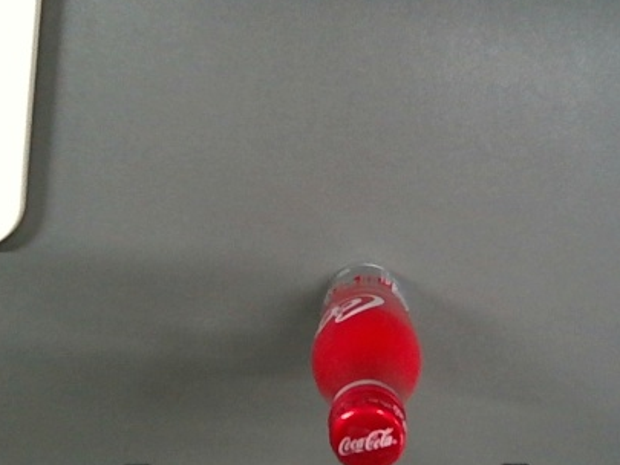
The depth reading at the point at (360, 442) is 181 mm.
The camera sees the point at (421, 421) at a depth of 376 mm.
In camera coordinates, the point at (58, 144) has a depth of 370 mm.
